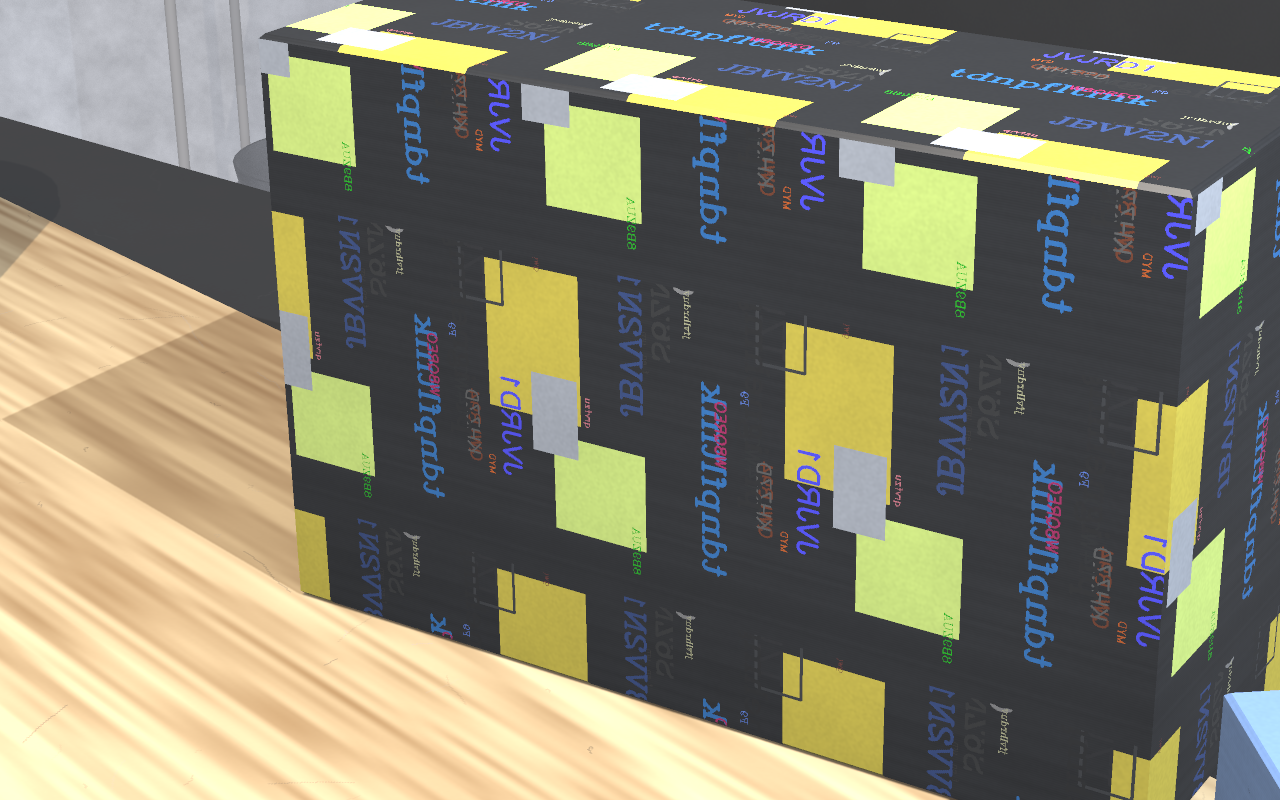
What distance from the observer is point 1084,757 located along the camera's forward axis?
14.58 inches

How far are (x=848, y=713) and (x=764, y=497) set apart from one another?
37 millimetres

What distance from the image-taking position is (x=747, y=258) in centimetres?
37.3

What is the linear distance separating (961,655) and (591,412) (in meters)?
0.071

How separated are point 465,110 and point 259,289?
0.714ft

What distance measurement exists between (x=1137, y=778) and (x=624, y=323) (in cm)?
10.4

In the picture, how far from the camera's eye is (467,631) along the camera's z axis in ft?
1.421

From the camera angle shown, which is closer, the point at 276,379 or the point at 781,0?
the point at 276,379

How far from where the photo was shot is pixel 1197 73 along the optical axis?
0.383 metres

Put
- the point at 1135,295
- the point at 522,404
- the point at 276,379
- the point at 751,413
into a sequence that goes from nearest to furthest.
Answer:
the point at 1135,295 → the point at 751,413 → the point at 522,404 → the point at 276,379

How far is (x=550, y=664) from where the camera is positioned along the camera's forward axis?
16.73 inches

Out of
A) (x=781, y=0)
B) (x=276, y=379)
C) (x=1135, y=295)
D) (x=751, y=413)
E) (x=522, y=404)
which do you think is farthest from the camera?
(x=781, y=0)

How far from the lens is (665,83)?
0.382 meters

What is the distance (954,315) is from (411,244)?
0.099 meters

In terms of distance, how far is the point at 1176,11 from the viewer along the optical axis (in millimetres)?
768

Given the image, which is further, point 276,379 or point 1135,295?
point 276,379

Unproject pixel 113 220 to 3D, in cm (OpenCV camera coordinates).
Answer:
(-13.7, -4.7, 65.0)

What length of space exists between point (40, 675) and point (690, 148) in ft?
0.491

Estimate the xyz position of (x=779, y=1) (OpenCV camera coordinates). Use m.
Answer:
(0.048, -0.138, 0.866)

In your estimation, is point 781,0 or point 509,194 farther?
point 781,0

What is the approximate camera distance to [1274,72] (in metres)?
0.754

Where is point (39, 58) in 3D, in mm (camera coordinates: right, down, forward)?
(-713, -405, 2965)

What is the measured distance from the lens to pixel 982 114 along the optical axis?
1.195 ft
